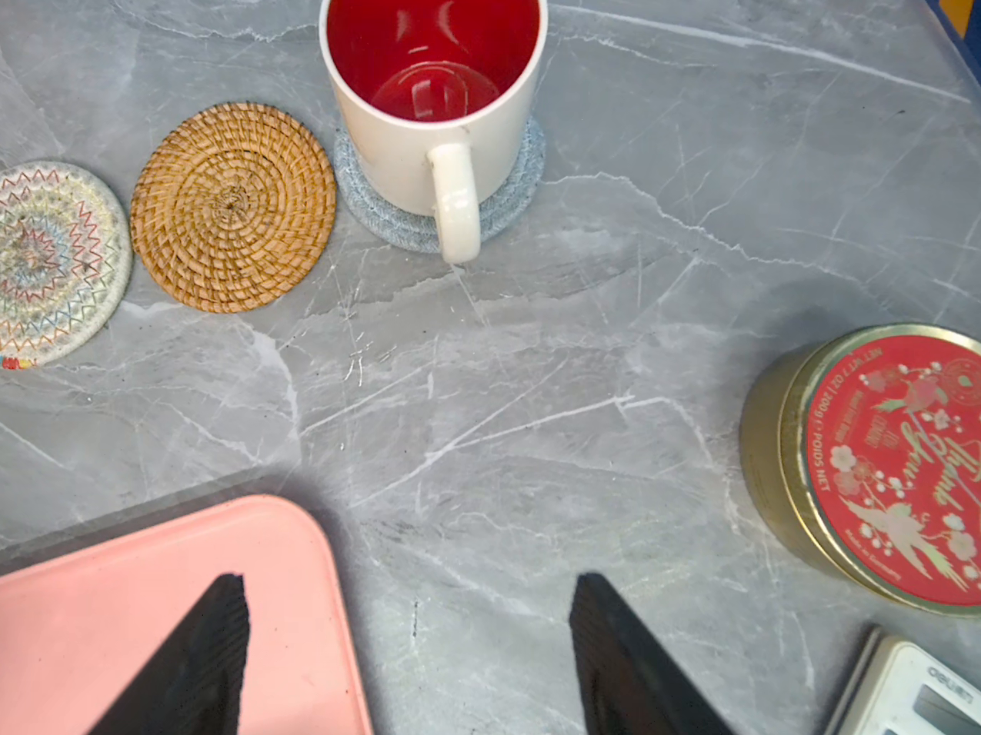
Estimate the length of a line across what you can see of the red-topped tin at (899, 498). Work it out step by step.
Actual size ≈ 9.9 cm
Opposite edges: (864, 586), (964, 335)
Apparent size = √((964 - 864)² + (586 - 335)²) = 270 px
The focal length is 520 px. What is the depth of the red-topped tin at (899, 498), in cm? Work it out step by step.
Distance = focal length × actual size / apparent size = 520 × 9.9 / 270 = 19.1 cm
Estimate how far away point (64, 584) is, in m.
0.23
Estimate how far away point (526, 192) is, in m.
0.26
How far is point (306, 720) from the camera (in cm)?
21.6
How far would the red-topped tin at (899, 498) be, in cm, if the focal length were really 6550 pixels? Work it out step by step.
Distance = focal length × actual size / apparent size = 6550 × 9.9 / 270 = 240.2 cm
